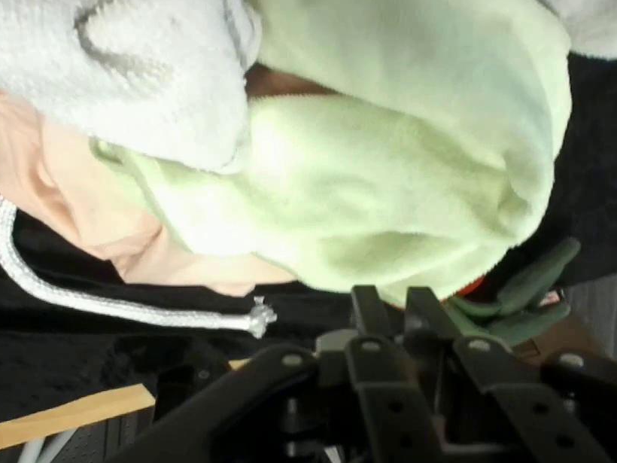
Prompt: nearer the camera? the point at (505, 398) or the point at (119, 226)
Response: the point at (505, 398)

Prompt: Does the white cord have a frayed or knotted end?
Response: Yes, the end of the white cord looks bunched up and frayed.

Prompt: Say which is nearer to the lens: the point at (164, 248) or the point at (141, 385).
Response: the point at (164, 248)

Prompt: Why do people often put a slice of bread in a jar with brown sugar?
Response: The bread gives off moisture that keeps the brown sugar soft.

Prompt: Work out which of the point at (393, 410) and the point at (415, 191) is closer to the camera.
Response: the point at (393, 410)

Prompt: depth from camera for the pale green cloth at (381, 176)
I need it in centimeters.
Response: roughly 29.3 centimeters

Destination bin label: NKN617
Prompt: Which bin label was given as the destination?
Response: The destination bin label is NKN617.

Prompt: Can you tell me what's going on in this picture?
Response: A black gripper is held over a pile of soft white, pale green and peach cloths on a dark surface, with a white cord lying nearby.

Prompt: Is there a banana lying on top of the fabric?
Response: No, there isn't.

